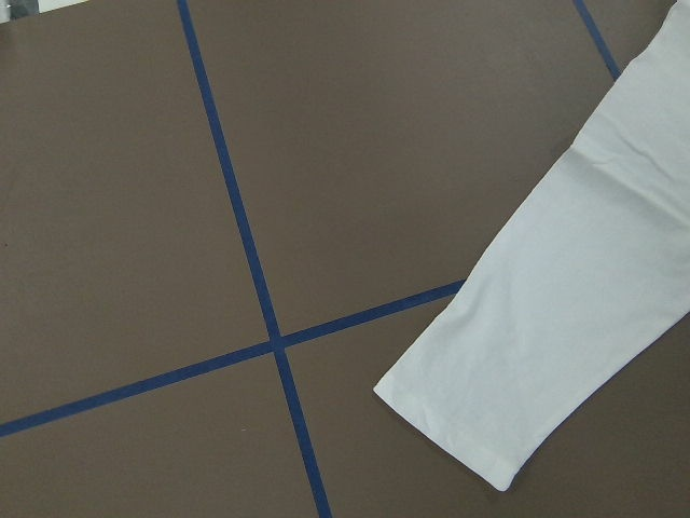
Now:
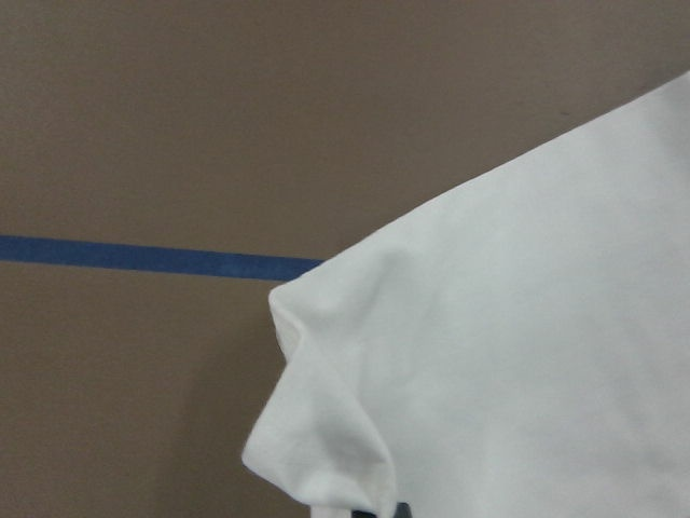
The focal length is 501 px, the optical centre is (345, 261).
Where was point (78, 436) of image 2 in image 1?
[378, 397]
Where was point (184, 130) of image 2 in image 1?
[361, 254]
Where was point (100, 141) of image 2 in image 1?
[329, 273]
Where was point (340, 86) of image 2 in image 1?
[416, 208]
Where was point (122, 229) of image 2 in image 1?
[355, 306]
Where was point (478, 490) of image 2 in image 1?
[549, 354]
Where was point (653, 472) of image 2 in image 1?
[620, 319]
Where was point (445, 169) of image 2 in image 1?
[477, 226]
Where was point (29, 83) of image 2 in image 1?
[288, 260]
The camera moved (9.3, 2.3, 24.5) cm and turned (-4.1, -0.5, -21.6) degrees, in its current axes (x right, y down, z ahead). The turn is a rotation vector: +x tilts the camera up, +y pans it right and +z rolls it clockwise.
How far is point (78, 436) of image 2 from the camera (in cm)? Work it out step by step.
In image 1: (378, 397)
Lens distortion: small
Without the rotation = (378, 397) rotated by (4.1, 0.5, 21.6) degrees = (337, 363)
Parallax in x = 337 − 78 = 259 px
Pixels from centre = 337 − 345 = -8 px
Depth = (focal length × move right − pixels from centre × move ahead) ÷ parallax = (501 × 9.3 − (-8) × 24.5) ÷ 259 = (4659.3 − (-196)) ÷ 259 = 4855.3 ÷ 259 = 18.7 cm
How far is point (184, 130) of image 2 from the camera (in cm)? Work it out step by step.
In image 1: (361, 254)
Lens distortion: small
Without the rotation = (361, 254) rotated by (4.1, 0.5, 21.6) degrees = (373, 226)
Parallax in x = 373 − 184 = 189 px
Pixels from centre = 373 − 345 = 28 px
Depth = (focal length × move right − pixels from centre × move ahead) ÷ parallax = (501 × 9.3 − 28 × 24.5) ÷ 189 = (4659.3 − 686) ÷ 189 = 3973.3 ÷ 189 = 21.0 cm
